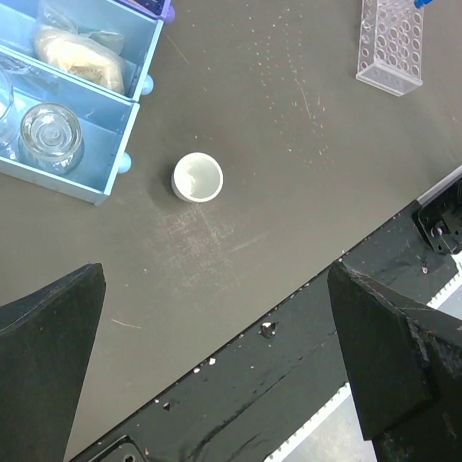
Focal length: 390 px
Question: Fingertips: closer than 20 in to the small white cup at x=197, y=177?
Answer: yep

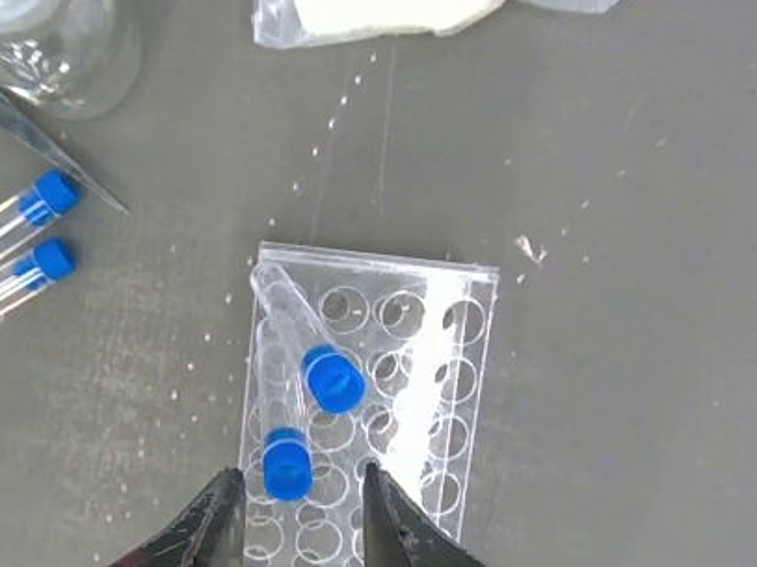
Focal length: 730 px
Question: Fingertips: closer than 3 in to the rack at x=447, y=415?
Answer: nope

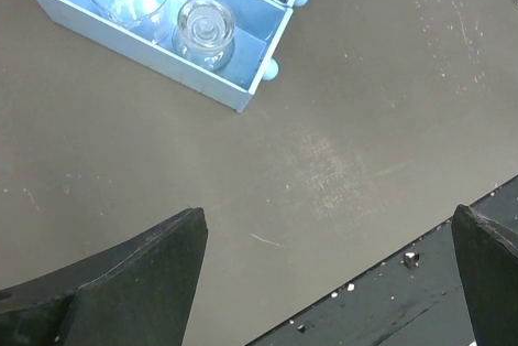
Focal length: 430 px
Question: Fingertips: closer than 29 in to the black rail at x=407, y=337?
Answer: yep

